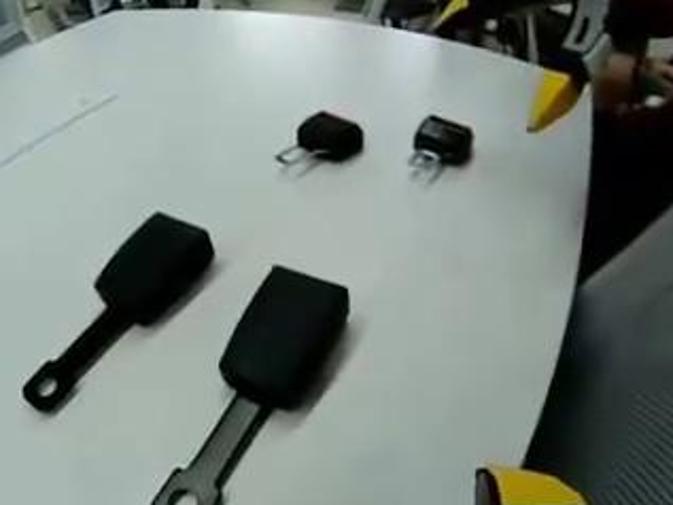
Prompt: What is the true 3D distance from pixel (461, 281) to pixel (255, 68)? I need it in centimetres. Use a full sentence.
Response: Between pixel (461, 281) and pixel (255, 68), the distance is 41.5 centimeters.

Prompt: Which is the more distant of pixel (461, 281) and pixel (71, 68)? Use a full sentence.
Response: Measured from the camera, the farther of pixel (461, 281) and pixel (71, 68) is pixel (71, 68).

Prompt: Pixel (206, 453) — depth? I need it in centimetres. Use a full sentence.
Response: The distance between the lens and pixel (206, 453) is 20.1 centimeters.

